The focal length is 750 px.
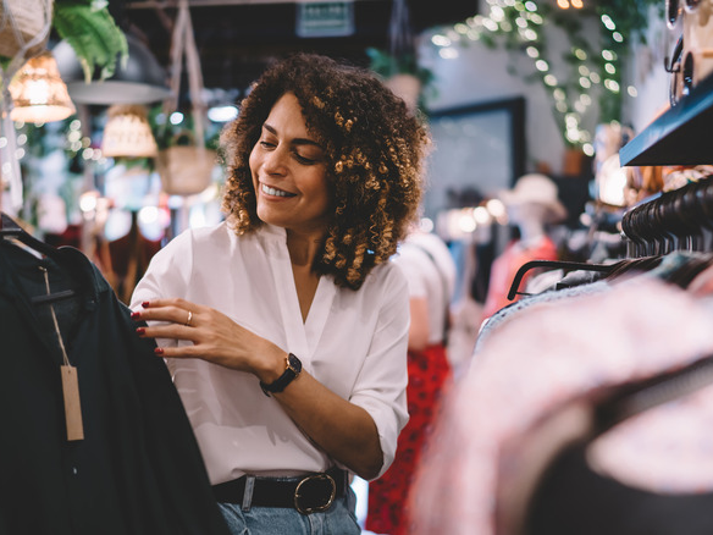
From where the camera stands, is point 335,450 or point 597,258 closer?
point 335,450

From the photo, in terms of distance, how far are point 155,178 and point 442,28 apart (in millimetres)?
4040

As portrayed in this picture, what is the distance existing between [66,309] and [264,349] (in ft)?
1.22

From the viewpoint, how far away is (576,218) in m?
5.83

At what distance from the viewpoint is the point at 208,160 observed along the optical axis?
4.25 metres

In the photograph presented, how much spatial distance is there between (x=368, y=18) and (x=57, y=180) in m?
3.71

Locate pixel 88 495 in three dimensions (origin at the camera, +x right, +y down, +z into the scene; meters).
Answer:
(-0.46, 0.39, 1.28)

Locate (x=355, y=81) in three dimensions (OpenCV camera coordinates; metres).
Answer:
(0.00, -0.44, 1.78)

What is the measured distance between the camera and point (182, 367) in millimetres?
1567

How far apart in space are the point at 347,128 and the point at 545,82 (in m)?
4.50

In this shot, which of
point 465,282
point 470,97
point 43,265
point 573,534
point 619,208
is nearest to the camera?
point 573,534

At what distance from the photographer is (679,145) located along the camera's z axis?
119cm

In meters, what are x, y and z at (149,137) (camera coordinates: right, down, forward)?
(-1.14, -0.72, 4.12)

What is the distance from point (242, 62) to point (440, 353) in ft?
19.9

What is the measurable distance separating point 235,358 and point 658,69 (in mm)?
3350

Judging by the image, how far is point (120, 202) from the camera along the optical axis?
16.0 feet

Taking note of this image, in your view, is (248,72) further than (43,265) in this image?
Yes

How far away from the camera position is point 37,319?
126cm

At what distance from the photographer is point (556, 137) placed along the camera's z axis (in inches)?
294

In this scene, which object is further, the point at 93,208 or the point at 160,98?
the point at 93,208

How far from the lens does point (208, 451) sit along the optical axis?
4.95 feet

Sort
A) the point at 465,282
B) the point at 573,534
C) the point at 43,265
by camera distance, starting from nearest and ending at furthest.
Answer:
1. the point at 573,534
2. the point at 43,265
3. the point at 465,282

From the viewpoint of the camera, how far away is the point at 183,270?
160 cm
